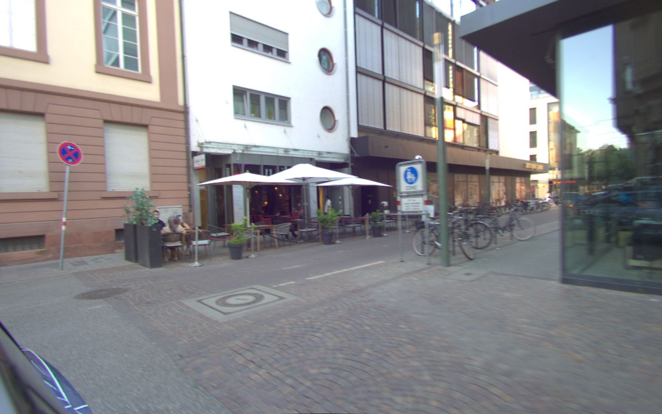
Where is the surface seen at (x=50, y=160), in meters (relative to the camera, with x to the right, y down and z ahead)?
(-7.79, -1.25, 9.74)

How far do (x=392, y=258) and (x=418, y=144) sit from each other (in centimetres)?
1654

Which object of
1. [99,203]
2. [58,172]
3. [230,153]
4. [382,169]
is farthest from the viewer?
[382,169]

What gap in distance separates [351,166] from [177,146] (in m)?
9.06

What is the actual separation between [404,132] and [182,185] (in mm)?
14136

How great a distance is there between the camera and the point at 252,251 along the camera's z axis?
36.1ft

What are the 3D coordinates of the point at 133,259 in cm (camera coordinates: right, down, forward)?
(-501, 137, 898)

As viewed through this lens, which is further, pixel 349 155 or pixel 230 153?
pixel 349 155

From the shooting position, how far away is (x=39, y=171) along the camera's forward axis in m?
9.80

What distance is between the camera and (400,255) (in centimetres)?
910

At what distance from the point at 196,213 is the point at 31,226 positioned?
465cm

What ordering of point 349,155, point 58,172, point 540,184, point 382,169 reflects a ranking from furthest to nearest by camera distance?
point 540,184 > point 382,169 > point 349,155 > point 58,172

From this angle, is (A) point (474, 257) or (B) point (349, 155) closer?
(A) point (474, 257)

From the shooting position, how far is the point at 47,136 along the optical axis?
9.74 meters

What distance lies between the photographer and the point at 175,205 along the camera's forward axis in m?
12.1

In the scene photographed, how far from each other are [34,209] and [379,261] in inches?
375

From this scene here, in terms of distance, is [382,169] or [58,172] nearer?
[58,172]

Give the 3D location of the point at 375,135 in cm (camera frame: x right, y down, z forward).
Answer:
(294, -400, 2022)

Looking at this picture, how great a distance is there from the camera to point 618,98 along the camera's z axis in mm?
4630

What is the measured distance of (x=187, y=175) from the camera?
12.3 meters

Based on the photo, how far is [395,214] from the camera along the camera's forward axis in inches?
691

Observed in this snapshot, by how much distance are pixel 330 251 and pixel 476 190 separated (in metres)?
22.5

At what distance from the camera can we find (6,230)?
909cm
